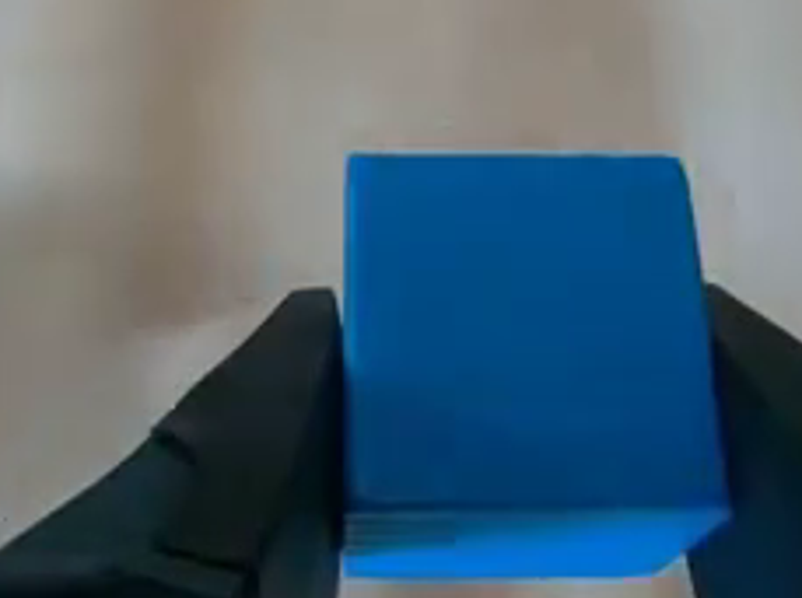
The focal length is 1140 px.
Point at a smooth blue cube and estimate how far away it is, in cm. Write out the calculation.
Location: (534, 456)
Edge pixels: (348, 368), (709, 362)
Size in the image = sqrt((709 - 348)^2 + (368 - 362)^2) = 361 px
Actual size ≈ 2.9 cm
Depth = focal length * actual size / size in the image = 1140 * 2.9 / 361 = 9.2 cm
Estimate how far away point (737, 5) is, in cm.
30.4
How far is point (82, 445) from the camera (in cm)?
31.0
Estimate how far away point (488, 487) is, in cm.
8.6
